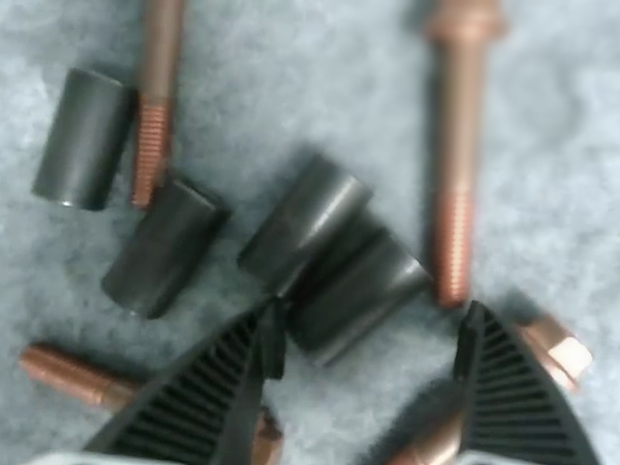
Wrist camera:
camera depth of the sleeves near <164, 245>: 11.9 centimetres
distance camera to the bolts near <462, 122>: 11.3 centimetres
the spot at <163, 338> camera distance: 13.2 centimetres
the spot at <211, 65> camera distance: 13.0 centimetres
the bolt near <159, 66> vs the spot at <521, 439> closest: the spot at <521, 439>
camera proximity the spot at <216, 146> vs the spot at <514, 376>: the spot at <514, 376>
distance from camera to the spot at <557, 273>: 11.7 centimetres
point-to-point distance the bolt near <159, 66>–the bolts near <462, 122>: 7.5 centimetres
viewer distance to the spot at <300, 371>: 12.7 centimetres
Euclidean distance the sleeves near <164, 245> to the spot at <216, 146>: 2.9 centimetres
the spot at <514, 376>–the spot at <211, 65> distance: 10.2 centimetres
